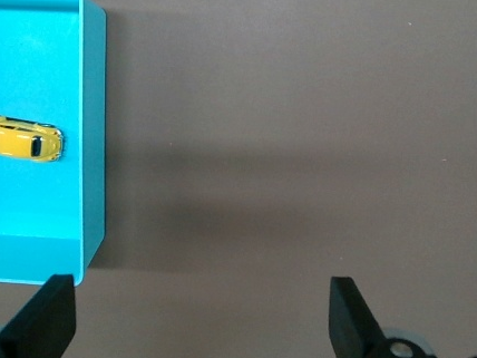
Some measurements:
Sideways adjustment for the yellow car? left: 24 cm
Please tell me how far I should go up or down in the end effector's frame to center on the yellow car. up: 1 cm
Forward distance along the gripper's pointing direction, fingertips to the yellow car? 35 cm
